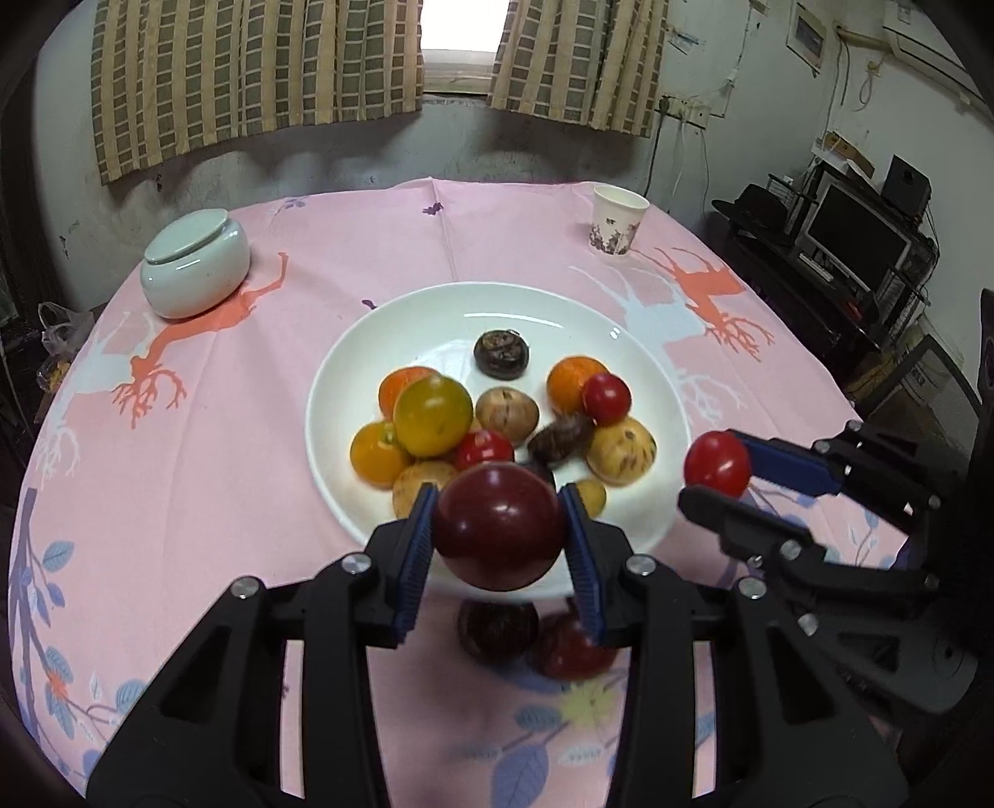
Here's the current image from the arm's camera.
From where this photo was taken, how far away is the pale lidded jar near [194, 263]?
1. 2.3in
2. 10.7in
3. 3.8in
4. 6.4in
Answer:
2
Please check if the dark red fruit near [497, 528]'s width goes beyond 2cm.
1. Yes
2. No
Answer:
1
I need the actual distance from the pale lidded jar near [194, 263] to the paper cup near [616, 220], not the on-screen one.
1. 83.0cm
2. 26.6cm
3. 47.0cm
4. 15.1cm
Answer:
3
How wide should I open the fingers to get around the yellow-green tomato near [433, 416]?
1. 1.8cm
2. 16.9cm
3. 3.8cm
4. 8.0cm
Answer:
3
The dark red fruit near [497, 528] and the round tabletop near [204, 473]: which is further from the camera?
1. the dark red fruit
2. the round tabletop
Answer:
2
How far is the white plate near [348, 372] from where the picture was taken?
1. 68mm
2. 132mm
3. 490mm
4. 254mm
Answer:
4
